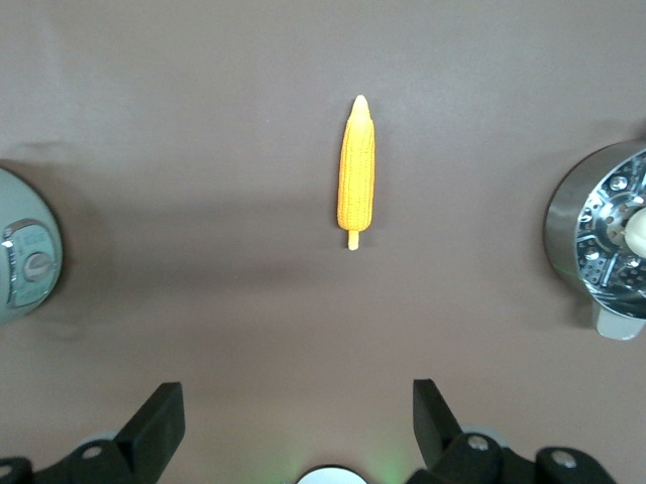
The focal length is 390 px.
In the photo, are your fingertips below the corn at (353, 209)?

yes

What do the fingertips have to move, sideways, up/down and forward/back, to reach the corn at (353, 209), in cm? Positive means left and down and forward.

(-5.3, -6.3, 38.3)

